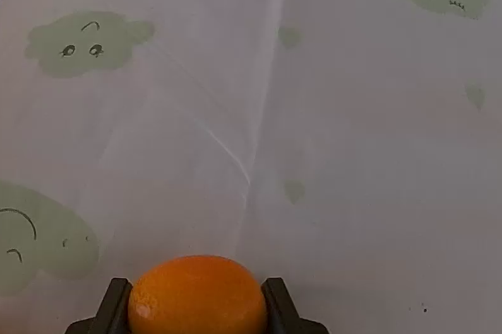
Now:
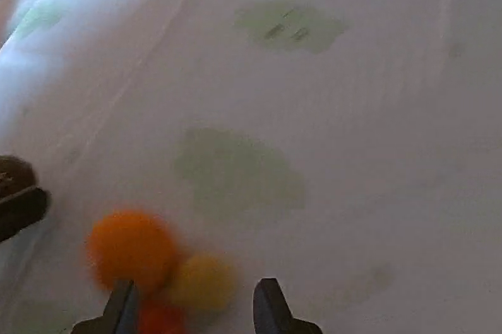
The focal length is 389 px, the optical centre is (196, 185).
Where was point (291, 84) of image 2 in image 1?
[81, 111]
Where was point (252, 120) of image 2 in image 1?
[37, 163]
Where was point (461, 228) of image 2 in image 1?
[313, 267]
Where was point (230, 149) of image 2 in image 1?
[13, 203]
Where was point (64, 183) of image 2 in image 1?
out of view
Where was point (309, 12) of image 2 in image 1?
[110, 20]
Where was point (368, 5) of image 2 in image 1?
[182, 1]
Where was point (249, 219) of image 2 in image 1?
[37, 289]
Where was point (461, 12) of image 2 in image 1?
out of view
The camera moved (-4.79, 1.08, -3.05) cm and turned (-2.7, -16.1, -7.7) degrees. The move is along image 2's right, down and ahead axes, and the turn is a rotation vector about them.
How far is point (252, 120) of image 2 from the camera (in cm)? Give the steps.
Match in image 1: (37, 163)
Lens distortion: too large to triangulate
Estimated depth ~ 19.4 cm
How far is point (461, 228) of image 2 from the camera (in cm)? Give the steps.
Match in image 1: (313, 267)
Lens distortion: too large to triangulate
Estimated depth ~ 14.2 cm
